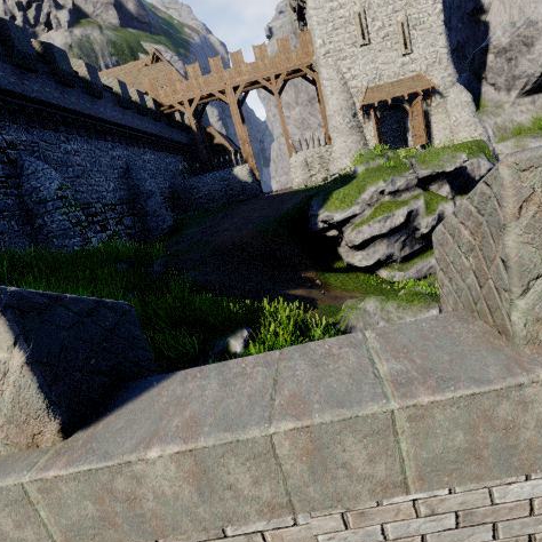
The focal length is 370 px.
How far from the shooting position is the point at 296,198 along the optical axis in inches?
997

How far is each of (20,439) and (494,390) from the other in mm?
2630

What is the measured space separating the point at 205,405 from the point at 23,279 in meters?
10.7

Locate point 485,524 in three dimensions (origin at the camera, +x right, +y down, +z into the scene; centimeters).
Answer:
(114, 134, 178)

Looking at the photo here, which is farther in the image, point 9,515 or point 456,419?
point 9,515

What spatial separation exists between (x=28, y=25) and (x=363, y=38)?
3300 inches

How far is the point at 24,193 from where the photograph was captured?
17493 millimetres

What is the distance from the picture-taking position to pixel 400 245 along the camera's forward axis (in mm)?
18702

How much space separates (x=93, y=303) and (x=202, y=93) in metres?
35.4

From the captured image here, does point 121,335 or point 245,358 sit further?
point 121,335

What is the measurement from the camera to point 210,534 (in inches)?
76.6

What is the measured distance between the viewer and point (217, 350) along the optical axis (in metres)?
8.69

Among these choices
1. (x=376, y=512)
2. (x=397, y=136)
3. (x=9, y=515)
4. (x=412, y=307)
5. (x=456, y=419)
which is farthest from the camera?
(x=397, y=136)

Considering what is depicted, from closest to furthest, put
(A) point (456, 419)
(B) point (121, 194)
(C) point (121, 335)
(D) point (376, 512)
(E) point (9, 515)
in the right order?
(A) point (456, 419), (D) point (376, 512), (E) point (9, 515), (C) point (121, 335), (B) point (121, 194)

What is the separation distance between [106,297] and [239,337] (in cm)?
439

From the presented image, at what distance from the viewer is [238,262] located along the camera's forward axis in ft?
58.2

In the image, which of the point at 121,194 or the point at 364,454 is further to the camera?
the point at 121,194

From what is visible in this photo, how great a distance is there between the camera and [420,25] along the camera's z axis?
93.0ft

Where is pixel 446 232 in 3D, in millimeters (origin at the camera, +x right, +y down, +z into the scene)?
(1259, -266, 2536)

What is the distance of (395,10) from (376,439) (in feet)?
114

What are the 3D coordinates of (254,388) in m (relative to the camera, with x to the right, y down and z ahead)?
(-0.09, 0.72, 2.20)

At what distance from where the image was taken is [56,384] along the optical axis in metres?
2.25

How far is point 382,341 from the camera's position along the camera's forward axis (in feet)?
7.60
